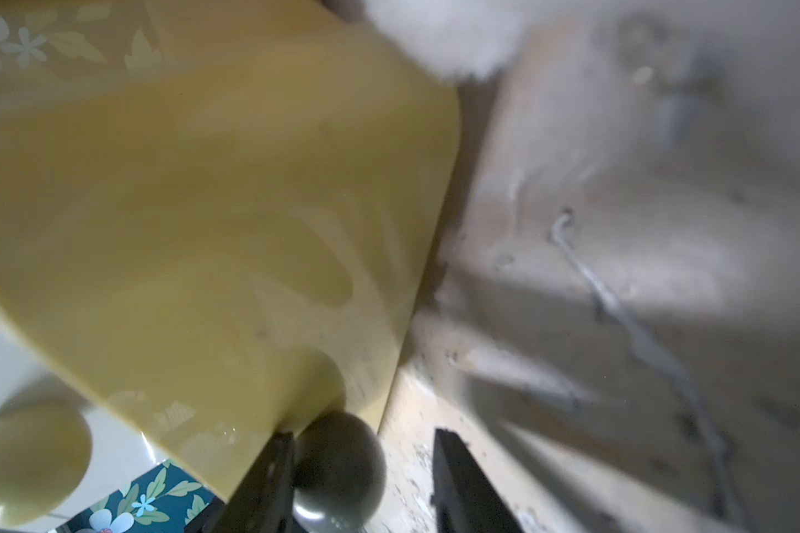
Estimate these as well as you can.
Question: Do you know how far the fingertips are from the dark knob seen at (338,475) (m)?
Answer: 0.006 m.

